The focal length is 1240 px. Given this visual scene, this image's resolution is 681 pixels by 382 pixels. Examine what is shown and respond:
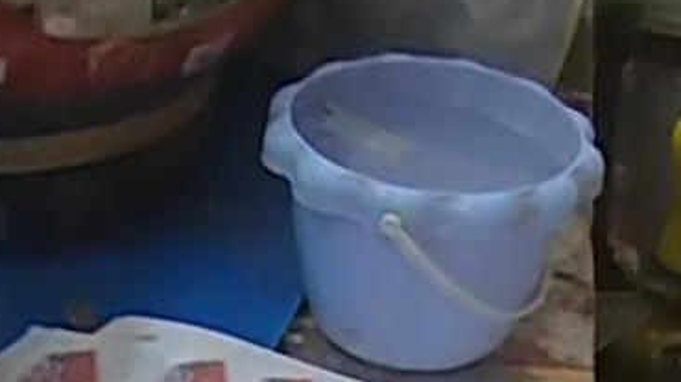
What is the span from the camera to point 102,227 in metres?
0.66

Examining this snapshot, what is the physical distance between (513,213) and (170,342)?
0.17 m

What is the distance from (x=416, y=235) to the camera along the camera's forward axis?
1.750ft

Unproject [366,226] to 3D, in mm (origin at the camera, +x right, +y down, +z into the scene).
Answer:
(11, 15, 539)

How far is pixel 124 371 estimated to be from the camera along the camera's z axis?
56.4cm

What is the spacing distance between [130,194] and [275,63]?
0.681 ft

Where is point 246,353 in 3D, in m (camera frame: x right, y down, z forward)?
(-0.044, 0.076, 0.581)

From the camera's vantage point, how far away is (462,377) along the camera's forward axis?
0.61 m

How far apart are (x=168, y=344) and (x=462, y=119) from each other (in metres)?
0.20

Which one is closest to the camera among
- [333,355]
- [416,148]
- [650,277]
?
[333,355]

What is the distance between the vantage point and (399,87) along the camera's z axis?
2.147 ft

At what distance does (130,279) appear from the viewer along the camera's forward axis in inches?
25.60

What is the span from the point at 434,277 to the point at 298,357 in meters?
0.09

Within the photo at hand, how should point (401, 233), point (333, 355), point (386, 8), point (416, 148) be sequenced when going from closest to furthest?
point (401, 233) < point (333, 355) < point (416, 148) < point (386, 8)

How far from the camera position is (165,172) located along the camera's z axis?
0.68 meters

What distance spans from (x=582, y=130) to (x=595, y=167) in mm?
39

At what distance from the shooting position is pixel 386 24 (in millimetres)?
815

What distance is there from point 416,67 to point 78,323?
214mm

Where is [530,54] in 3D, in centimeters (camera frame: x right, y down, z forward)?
(12.6, -9.0, 81.9)

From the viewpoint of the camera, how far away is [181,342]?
581 millimetres

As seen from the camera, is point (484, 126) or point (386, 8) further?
point (386, 8)

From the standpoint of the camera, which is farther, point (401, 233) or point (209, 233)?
point (209, 233)

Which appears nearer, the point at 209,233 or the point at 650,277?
the point at 209,233
